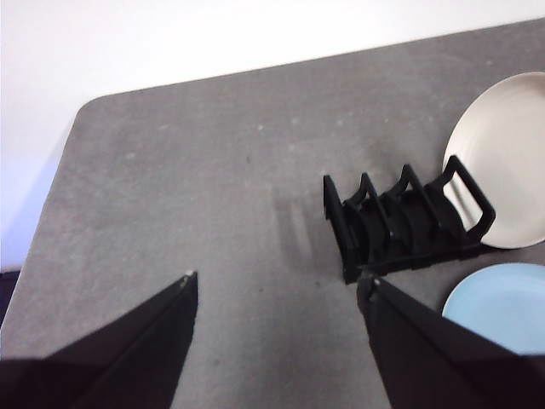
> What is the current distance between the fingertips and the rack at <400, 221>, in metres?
Around 0.414 metres.
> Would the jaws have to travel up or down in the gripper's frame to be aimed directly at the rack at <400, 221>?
Down.
